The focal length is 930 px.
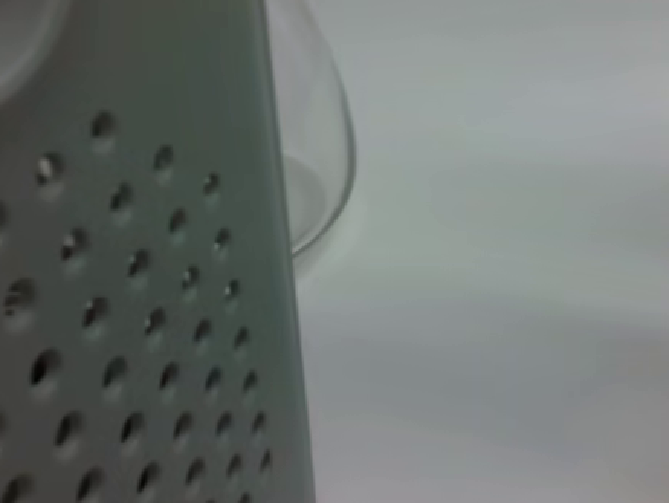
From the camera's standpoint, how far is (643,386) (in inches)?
10.40

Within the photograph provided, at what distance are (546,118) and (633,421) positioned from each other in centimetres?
17.5

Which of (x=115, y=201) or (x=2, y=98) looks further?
(x=115, y=201)

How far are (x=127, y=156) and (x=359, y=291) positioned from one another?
199 millimetres

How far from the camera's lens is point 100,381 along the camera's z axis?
12.0 cm

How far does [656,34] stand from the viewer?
0.45 m

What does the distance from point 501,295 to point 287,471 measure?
0.444 ft

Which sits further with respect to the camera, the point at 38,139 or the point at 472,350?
the point at 472,350

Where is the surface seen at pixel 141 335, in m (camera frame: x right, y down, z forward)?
(-0.026, 0.011, 0.128)

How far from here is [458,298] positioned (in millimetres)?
304

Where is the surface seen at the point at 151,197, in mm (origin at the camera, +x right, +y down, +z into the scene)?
(-24, -7, 125)

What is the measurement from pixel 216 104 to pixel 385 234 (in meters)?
0.20

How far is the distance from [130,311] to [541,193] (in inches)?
9.83

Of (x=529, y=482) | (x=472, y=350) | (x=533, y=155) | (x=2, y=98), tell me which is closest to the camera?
(x=2, y=98)

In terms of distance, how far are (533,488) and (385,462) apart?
39 millimetres

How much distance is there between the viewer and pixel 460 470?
0.810 ft

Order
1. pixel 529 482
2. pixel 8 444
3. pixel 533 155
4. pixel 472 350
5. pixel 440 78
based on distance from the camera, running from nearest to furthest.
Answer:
pixel 8 444, pixel 529 482, pixel 472 350, pixel 533 155, pixel 440 78

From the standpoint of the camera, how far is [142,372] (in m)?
0.13

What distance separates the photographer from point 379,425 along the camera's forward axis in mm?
262

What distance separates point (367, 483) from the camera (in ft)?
0.81

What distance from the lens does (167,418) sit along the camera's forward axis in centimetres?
13.8

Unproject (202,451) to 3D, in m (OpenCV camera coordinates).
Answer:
(-0.021, 0.032, 0.150)

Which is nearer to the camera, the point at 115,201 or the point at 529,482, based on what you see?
the point at 115,201
